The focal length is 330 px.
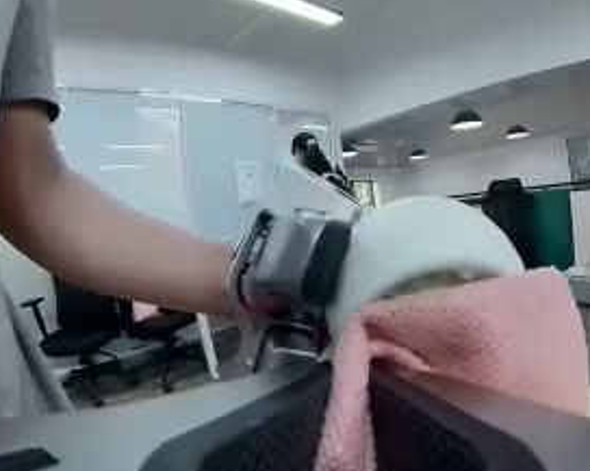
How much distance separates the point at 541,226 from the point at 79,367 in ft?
13.698

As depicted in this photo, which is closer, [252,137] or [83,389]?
[83,389]

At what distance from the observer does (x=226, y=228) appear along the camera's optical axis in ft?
11.481

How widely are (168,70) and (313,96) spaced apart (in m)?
1.913

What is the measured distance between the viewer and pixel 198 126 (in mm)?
3319

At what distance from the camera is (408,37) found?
10.814 feet

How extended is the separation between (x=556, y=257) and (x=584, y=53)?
6.421 ft

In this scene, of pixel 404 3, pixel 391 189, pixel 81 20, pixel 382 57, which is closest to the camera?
pixel 81 20

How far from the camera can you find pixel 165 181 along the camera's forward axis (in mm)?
3174

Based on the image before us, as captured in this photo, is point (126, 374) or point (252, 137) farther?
point (252, 137)

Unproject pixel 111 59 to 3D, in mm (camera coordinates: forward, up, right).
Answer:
(2812, 1640, -1848)

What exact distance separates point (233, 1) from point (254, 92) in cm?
107.1

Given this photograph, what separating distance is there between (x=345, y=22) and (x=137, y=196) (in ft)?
10.343

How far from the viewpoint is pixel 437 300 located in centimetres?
10.4

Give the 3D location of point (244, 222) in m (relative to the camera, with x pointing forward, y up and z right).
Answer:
(3.616, 0.138, -0.560)

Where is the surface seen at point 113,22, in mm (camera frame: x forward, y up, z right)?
(2767, 2040, -1899)

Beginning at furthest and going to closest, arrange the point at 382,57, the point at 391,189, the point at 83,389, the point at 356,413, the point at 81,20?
the point at 391,189, the point at 382,57, the point at 81,20, the point at 83,389, the point at 356,413

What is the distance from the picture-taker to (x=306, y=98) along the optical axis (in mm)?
4125

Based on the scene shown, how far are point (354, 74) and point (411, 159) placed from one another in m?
1.997

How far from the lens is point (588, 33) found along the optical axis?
1852mm

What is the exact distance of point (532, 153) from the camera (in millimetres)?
4017

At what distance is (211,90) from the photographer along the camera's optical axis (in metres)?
3.383
